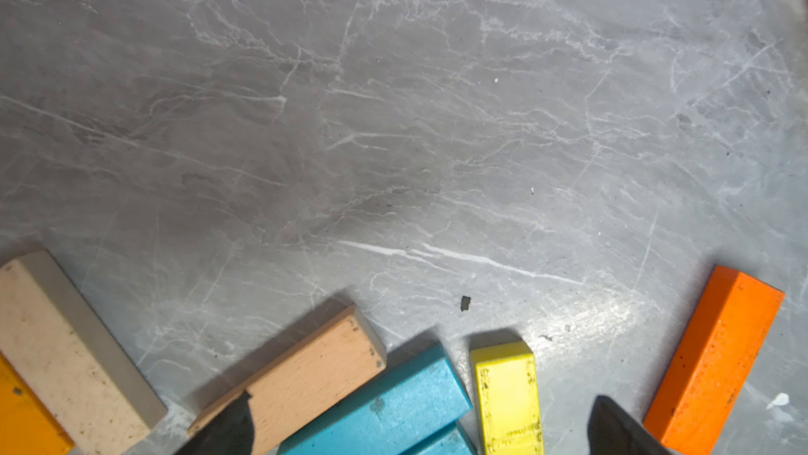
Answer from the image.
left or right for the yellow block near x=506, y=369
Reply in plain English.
For the yellow block near x=506, y=369, it's right.
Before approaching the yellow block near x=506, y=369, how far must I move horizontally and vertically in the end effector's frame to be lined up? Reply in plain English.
The sideways and vertical offset from the gripper's axis to the yellow block near x=506, y=369 is 3.9 centimeters right and 5.2 centimeters down.
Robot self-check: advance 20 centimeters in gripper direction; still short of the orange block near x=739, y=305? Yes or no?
no
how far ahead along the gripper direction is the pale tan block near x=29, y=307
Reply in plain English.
5.7 centimeters.
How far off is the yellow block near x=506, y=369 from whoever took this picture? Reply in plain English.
It's roughly 17.2 centimeters from the lens.
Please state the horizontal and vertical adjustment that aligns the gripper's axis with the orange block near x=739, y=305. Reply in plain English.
The alignment correction needed for the orange block near x=739, y=305 in the gripper's own frame is 15.5 centimeters right and 3.3 centimeters down.
